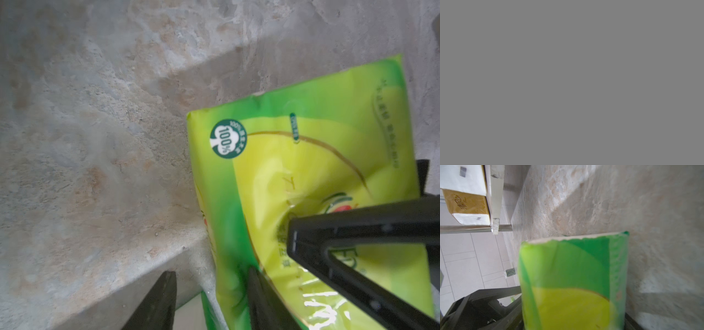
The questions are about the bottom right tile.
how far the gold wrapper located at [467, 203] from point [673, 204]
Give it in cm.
Approximately 38.0 cm.
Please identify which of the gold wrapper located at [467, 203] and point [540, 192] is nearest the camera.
point [540, 192]
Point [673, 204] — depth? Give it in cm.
That's 5.2 cm.
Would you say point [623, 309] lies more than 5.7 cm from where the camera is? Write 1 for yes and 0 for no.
1
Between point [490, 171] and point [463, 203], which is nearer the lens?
It looks like point [490, 171] is nearer.
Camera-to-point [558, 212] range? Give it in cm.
Its depth is about 13.3 cm.
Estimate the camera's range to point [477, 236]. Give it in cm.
Somewhere near 62.8 cm.
